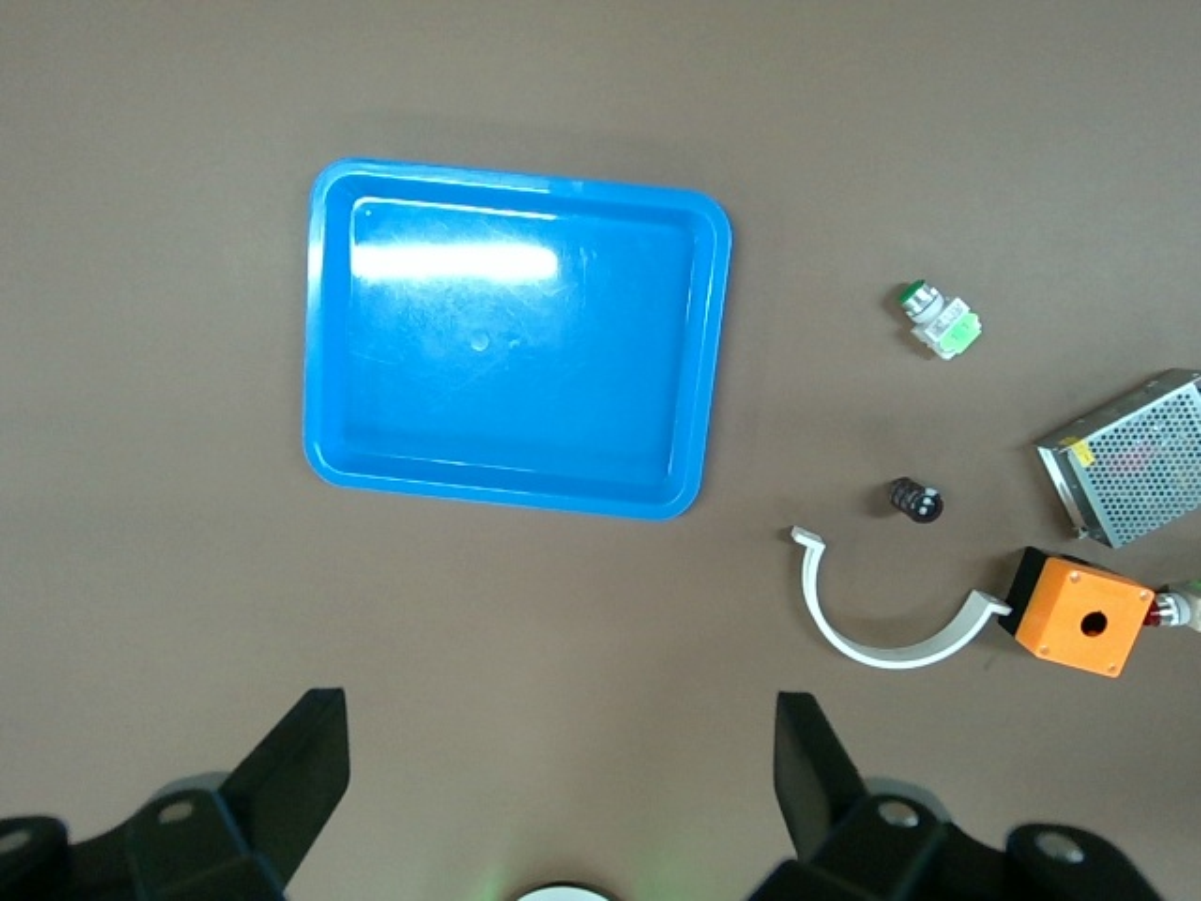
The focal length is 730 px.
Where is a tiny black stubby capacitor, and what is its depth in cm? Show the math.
Pixel: (920, 502)
Opposite edges: (890, 490), (941, 511)
Apparent size = √((941 - 890)² + (511 - 490)²) = 55 px
True size ≈ 4.2 cm
Distance from the camera = focal length × true size / apparent size = 730 × 4.2 / 55 = 55.7 cm
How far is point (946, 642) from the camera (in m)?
0.631
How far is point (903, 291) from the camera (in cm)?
59.3
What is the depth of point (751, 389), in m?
0.613
